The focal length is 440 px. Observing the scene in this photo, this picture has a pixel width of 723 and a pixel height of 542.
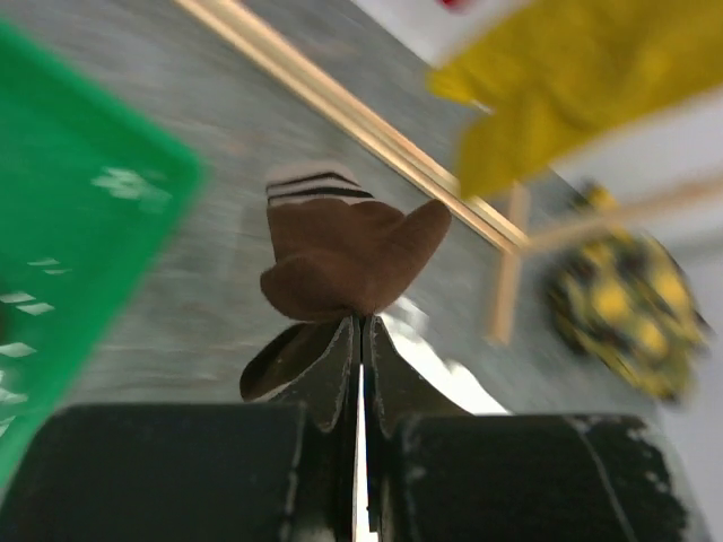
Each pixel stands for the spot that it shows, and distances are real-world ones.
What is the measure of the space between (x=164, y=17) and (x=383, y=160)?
0.247 meters

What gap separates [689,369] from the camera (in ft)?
2.291

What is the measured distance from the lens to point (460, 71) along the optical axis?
41.1cm

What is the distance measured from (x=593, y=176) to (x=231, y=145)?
626 mm

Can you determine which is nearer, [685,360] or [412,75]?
[412,75]

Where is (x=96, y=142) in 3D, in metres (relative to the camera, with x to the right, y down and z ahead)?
(-0.196, -0.094, 0.315)

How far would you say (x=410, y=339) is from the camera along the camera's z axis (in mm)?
471

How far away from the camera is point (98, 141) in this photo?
315 mm

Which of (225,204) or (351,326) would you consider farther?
(225,204)

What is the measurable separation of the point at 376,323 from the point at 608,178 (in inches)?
30.00

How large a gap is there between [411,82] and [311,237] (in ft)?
1.596

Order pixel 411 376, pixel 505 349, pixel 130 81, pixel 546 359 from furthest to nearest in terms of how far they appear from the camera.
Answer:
1. pixel 546 359
2. pixel 505 349
3. pixel 130 81
4. pixel 411 376

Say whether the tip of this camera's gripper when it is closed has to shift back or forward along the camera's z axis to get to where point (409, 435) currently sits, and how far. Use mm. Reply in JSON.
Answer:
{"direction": "back", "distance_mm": 117}

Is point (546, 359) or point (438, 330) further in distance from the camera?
point (546, 359)

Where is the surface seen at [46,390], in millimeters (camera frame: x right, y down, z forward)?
(-173, 63, 236)

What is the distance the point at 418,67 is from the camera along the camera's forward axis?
583mm

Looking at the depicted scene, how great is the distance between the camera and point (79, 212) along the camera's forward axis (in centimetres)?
31.1

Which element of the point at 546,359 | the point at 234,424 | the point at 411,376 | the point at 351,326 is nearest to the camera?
the point at 234,424

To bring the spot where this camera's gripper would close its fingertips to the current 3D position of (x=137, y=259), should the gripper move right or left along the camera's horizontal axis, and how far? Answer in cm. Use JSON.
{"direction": "left", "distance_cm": 14.5}

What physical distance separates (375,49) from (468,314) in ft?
1.128

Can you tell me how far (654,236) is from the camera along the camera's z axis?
863 mm

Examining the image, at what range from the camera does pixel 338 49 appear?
1.648ft

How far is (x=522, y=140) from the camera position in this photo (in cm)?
38.5

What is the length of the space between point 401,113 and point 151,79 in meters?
0.286

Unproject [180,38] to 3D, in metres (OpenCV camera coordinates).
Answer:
(-0.167, -0.208, 0.389)

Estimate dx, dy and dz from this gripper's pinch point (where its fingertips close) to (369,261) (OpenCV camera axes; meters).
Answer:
(0.002, -0.022, 0.002)

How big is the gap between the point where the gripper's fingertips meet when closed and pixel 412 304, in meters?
0.339
